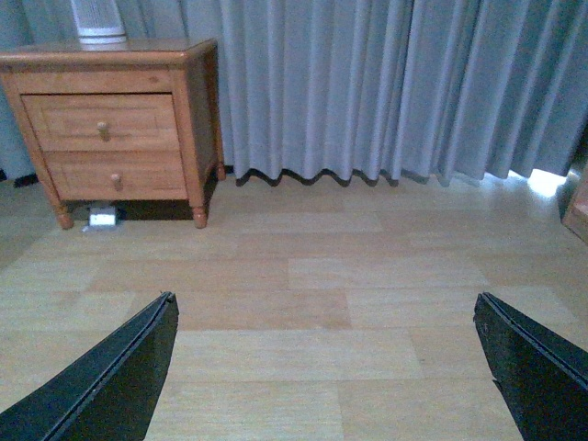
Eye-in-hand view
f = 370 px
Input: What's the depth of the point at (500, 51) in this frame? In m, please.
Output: Approximately 1.099 m
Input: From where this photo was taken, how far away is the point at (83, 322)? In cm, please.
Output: Approximately 82.8 cm
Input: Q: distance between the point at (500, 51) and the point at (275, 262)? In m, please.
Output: Approximately 0.929 m
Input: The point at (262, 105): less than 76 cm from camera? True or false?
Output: False
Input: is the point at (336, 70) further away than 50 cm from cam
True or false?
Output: True
